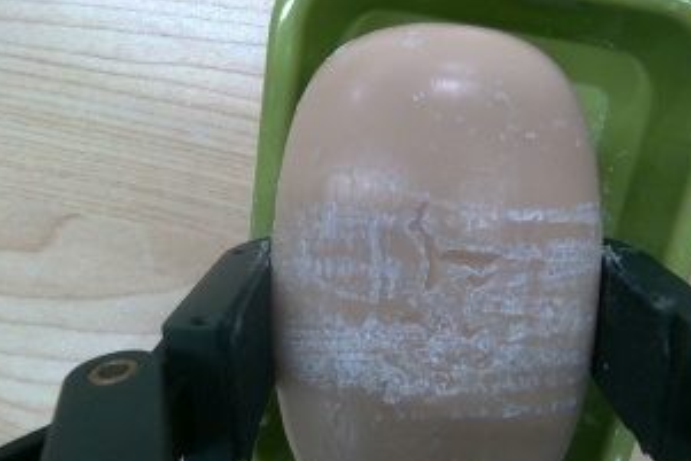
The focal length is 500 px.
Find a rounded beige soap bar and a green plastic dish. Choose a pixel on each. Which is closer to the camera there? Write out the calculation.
Rounded beige soap bar: at (437, 228), depth ~ 6.9 cm
Green plastic dish: at (643, 37), depth ~ 10.3 cm
Depths: 6.9 < 10.3
Answer: rounded beige soap bar
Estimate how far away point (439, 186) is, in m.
0.068
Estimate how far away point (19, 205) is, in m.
0.143
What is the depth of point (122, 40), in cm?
13.1
